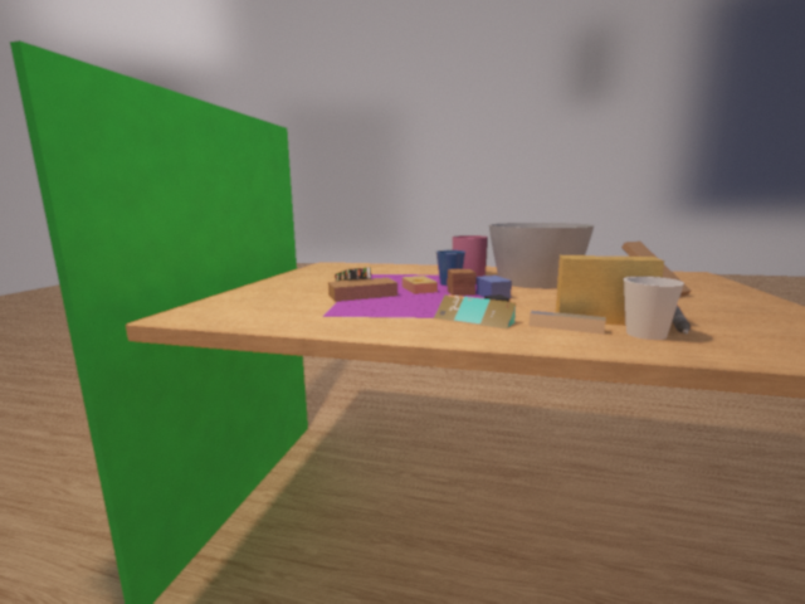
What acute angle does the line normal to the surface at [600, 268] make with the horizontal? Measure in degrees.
0 degrees
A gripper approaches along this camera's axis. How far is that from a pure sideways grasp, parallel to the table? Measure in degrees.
13 degrees
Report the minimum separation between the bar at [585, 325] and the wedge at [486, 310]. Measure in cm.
2 centimeters
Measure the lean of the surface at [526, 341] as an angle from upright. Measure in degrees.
90 degrees
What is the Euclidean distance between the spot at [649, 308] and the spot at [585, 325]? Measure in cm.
9 centimeters
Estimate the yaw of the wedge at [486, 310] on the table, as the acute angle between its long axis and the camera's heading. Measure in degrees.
59 degrees
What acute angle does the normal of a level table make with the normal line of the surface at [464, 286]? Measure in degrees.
90 degrees
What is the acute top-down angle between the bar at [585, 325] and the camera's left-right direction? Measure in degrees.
25 degrees
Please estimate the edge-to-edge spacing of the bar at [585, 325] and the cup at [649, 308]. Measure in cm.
3 centimeters
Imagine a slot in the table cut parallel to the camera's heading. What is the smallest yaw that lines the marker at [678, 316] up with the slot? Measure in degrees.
26 degrees
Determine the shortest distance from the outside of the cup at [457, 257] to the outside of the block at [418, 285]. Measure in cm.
4 centimeters
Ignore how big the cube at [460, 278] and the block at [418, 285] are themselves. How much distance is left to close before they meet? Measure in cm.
2 centimeters
